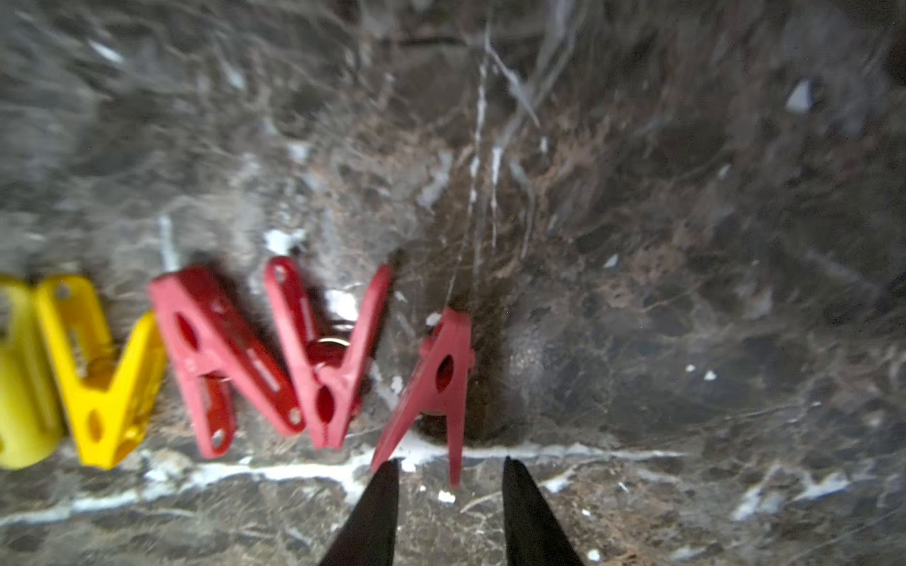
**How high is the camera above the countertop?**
Approx. 9 cm

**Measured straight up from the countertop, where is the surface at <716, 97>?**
Approx. 0 cm

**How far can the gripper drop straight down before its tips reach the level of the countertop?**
Approx. 2 cm

